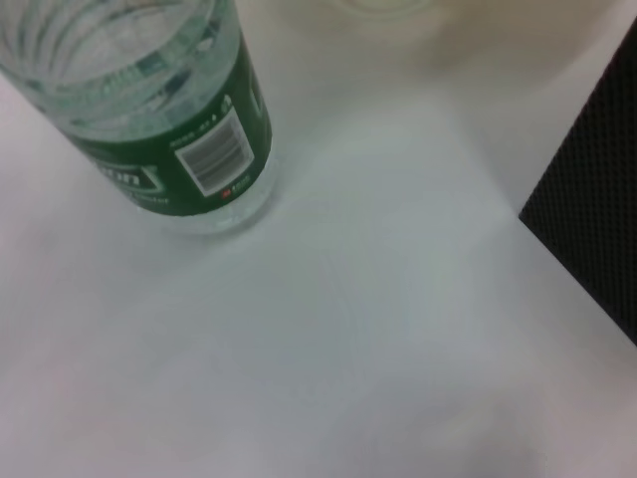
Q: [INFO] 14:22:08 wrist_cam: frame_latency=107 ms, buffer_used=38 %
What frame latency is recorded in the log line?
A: The recorded frame latency is 107 ms.
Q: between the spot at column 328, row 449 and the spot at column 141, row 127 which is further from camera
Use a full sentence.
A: From the camera's viewpoint, the farther of the spot at column 328, row 449 and the spot at column 141, row 127 is the spot at column 328, row 449.
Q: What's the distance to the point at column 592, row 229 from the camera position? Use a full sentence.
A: The camera is separated from the point at column 592, row 229 by 7.4in.
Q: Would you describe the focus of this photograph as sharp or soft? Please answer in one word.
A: Soft
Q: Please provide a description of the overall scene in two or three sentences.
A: A clear container with a printed label bearing a barcode stands on a pale, smooth surface at the upper left. A dark object with a finely textured surface and a pointed corner enters from the right edge. Part of a pale, rounded item is visible at the top, and much of the surface in between is empty.
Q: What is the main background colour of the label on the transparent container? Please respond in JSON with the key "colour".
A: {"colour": "green"}
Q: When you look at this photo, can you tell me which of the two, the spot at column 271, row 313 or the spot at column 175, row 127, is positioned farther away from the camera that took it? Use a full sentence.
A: Of the spot at column 271, row 313 and the spot at column 175, row 127, the one sitting further away is the spot at column 271, row 313.
